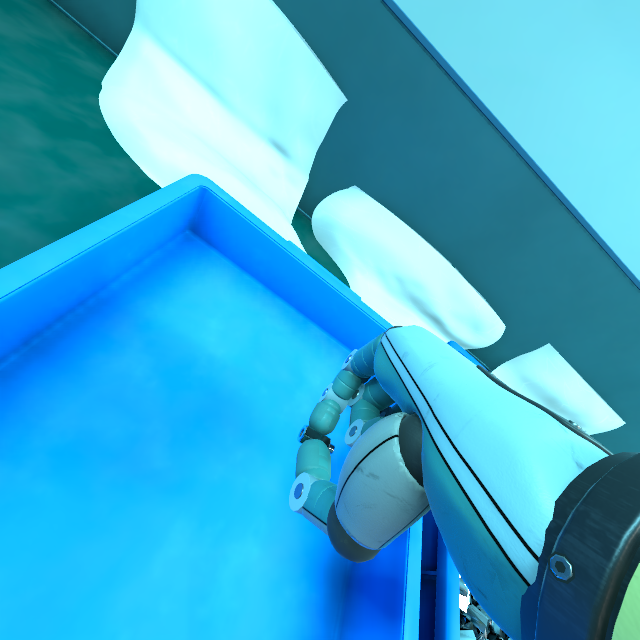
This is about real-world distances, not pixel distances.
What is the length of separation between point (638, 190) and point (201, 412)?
1242 mm

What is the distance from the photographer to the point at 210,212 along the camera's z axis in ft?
0.885

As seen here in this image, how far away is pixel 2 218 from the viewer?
0.208 meters

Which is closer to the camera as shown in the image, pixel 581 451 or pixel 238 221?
pixel 581 451

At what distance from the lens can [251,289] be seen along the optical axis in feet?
0.986

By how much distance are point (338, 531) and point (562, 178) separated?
1.147 meters

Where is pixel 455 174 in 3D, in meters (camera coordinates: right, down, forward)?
(0.159, -0.171, 0.347)

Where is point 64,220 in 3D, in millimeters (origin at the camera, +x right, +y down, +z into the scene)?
(-200, -78, 232)

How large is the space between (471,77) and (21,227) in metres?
1.017

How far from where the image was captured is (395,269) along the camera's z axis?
1.343ft

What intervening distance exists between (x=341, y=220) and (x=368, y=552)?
0.364 metres

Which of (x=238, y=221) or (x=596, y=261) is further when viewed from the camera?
(x=596, y=261)

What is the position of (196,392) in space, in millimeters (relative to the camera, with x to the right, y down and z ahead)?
(-92, 54, 220)

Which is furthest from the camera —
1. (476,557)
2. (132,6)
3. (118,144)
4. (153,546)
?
(132,6)

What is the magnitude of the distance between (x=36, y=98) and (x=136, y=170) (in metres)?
0.097

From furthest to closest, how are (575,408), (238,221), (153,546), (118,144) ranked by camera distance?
(575,408)
(118,144)
(238,221)
(153,546)

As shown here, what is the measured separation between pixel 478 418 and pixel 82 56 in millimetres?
518

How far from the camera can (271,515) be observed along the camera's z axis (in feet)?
0.680

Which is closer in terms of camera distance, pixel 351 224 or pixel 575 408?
pixel 351 224

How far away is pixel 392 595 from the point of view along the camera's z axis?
0.181m

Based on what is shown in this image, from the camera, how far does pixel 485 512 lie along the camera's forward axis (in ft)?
0.204

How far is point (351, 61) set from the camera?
0.308 m

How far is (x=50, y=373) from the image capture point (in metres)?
0.178
